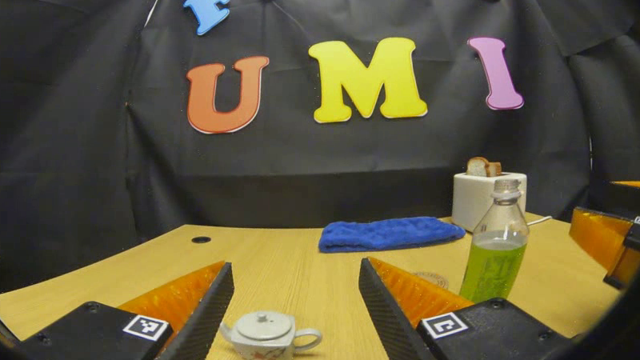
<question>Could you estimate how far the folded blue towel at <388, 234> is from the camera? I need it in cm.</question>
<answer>55.5</answer>
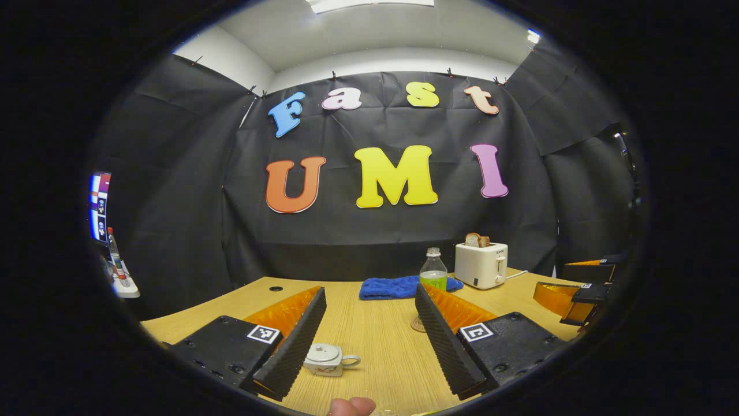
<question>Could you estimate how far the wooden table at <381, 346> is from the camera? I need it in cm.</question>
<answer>25.8</answer>
